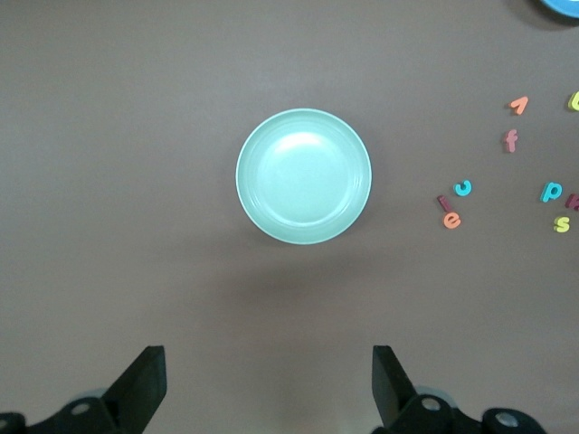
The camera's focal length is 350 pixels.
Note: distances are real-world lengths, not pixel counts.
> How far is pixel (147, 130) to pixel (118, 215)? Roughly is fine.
5 inches
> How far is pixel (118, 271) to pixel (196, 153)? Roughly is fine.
9 inches
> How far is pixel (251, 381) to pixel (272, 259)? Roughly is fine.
9 inches
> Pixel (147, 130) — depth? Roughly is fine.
20 inches
